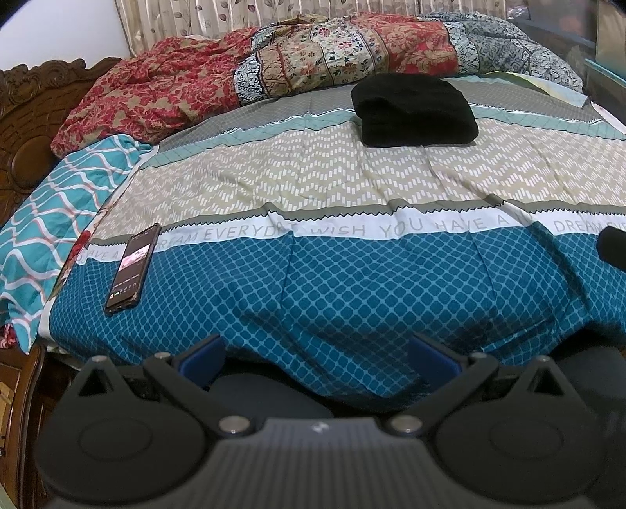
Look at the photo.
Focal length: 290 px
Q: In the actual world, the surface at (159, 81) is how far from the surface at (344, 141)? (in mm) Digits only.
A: 793
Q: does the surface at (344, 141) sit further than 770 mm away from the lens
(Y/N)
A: N
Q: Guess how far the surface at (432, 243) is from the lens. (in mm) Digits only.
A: 291
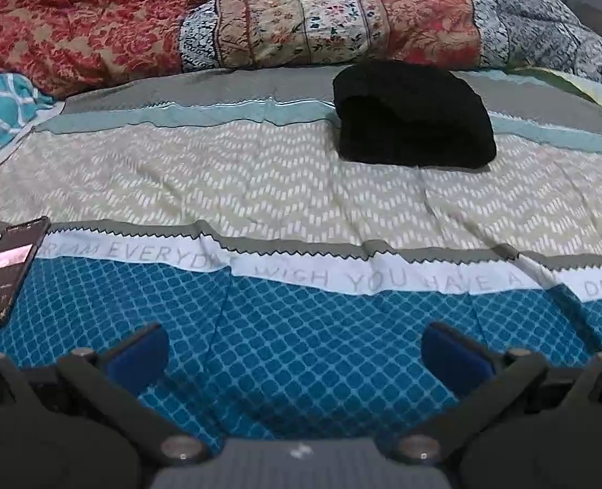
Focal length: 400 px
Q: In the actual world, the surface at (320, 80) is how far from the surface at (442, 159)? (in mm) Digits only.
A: 339
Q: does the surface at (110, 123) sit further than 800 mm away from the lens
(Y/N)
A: N
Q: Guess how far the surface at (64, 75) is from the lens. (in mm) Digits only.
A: 702
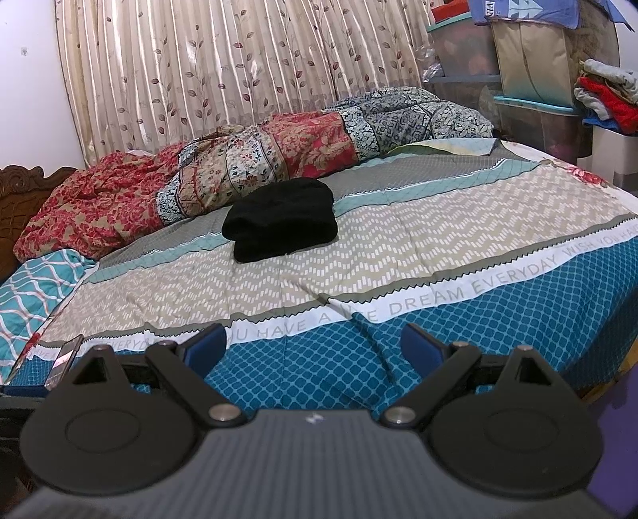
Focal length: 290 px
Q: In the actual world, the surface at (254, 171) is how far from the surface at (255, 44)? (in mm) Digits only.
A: 859
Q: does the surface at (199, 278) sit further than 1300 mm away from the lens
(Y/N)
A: N
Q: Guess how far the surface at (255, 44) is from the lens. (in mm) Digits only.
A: 1172
